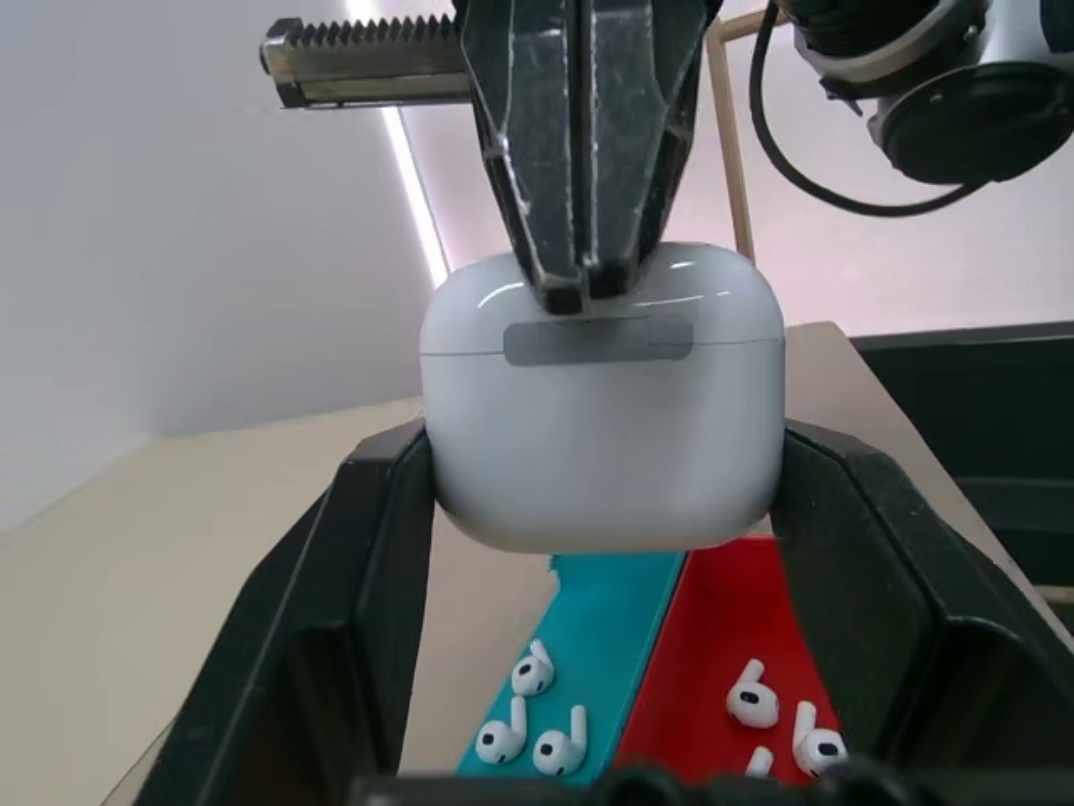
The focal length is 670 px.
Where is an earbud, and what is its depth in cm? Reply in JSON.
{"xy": [557, 754], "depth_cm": 23.2}
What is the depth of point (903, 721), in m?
0.064
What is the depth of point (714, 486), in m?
0.088
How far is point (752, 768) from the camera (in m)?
0.213
